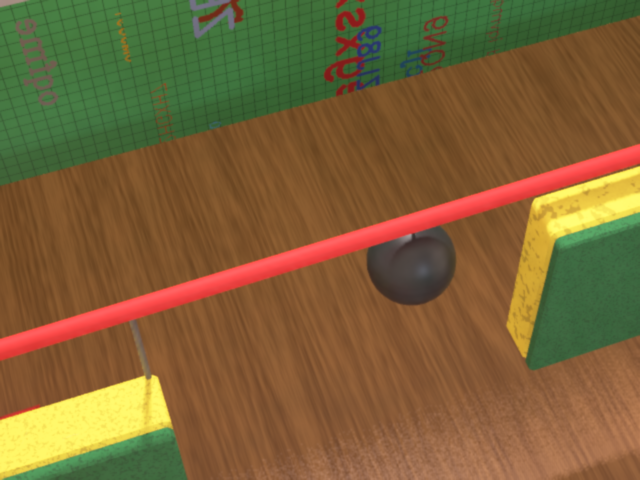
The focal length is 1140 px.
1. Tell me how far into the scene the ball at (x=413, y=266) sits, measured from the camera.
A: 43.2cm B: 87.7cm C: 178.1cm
A
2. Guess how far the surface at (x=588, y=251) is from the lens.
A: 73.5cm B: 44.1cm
B
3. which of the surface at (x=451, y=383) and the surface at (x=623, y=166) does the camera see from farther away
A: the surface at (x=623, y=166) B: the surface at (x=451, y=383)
B
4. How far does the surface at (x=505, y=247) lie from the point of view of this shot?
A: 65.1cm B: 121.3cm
A
